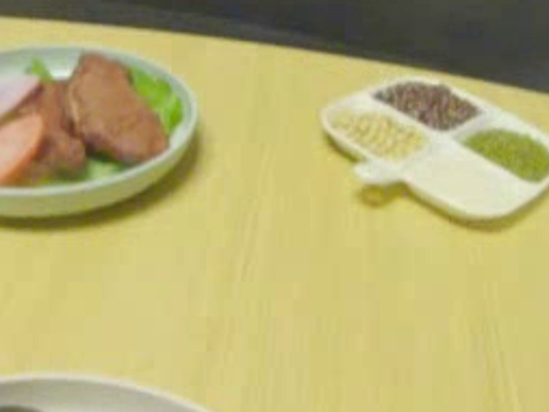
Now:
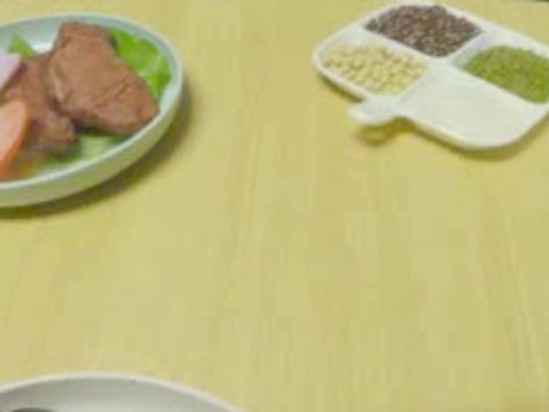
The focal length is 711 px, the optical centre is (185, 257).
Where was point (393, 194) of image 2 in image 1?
[387, 251]
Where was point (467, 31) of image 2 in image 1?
[469, 111]
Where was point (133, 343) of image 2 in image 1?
[124, 360]
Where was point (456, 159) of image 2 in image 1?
[449, 226]
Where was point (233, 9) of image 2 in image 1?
[246, 64]
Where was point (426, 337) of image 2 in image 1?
[411, 381]
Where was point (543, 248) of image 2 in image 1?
[526, 311]
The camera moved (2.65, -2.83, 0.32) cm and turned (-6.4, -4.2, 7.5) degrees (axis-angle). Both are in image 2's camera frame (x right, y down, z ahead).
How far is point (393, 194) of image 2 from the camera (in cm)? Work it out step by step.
In image 1: (387, 251)
Lens distortion: too large to triangulate
Depth by eye ≈ 40.4 cm
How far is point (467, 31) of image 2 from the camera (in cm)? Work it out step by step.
In image 1: (469, 111)
Lens distortion: too large to triangulate
Depth by eye ≈ 50.5 cm
